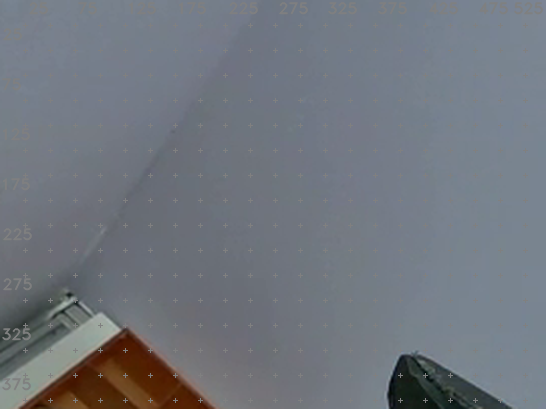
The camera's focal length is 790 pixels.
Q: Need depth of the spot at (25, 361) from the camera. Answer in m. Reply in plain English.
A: The camera's distance to the spot at (25, 361) comes out to 0.786 m.
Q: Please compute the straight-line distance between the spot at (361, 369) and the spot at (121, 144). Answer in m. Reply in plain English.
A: A string stretched from the spot at (361, 369) to the spot at (121, 144) would measure 0.337 m.
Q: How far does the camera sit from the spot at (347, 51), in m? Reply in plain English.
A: The depth of the spot at (347, 51) is 0.744 m.
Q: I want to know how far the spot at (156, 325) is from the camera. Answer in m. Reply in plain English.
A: In this image, the depth of the spot at (156, 325) is roughly 0.880 m.
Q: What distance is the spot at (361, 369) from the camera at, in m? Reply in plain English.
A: The camera sees the spot at (361, 369) at a depth of 0.814 m.
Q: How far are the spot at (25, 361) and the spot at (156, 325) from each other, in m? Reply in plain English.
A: Measured point to point, the spot at (25, 361) and the spot at (156, 325) are 0.157 m apart.
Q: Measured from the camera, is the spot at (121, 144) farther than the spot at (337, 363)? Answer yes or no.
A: no
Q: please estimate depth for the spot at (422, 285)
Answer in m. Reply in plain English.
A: The spot at (422, 285) appears at a camera distance of 0.773 m.
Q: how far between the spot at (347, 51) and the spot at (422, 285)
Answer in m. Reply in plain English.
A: The estimated distance from the spot at (422, 285) to the spot at (347, 51) is 0.232 m.
